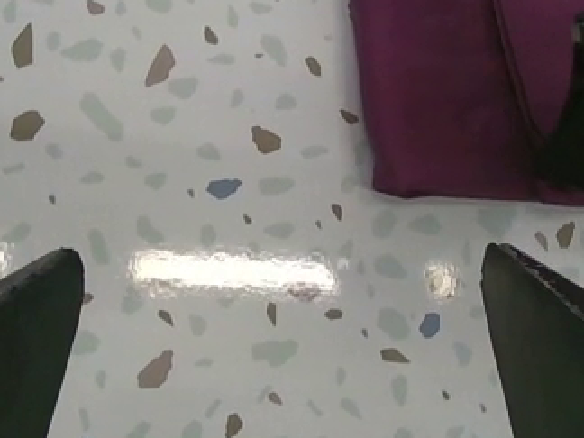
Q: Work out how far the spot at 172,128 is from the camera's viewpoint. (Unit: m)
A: 0.393m or so.
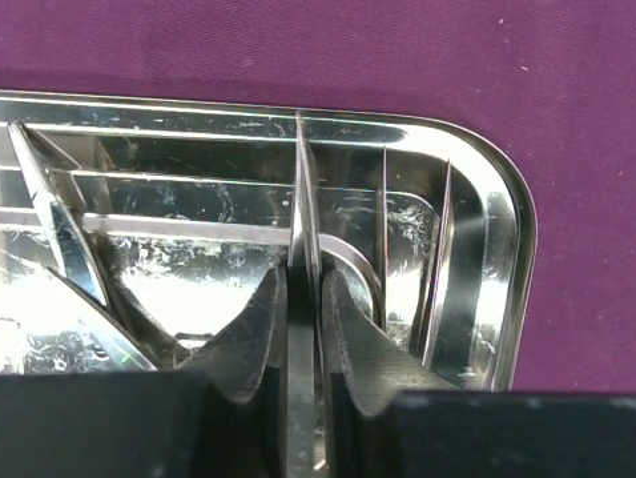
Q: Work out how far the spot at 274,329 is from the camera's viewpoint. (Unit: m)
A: 0.098m or so.
